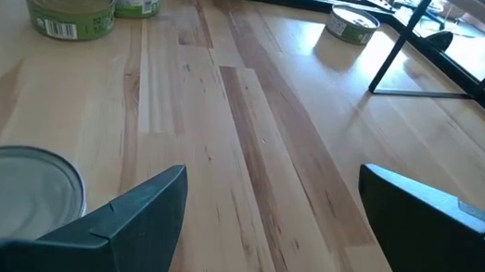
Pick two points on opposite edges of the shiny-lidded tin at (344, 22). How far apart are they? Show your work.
True span ≈ 7.6 cm
Endpoints: (330, 17), (372, 32)
Apparent span = √((372 - 330)² + (32 - 17)²) = 45 px
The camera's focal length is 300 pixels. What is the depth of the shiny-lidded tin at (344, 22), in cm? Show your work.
Depth = focal length · true span / apparent span = 300 · 7.6 / 45 = 50.7 cm
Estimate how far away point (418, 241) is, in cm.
7.5
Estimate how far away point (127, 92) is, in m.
0.28
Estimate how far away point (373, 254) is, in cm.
22.3
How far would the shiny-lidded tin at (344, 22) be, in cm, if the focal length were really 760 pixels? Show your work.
Depth = focal length · true span / apparent span = 760 · 7.6 / 45 = 128.4 cm
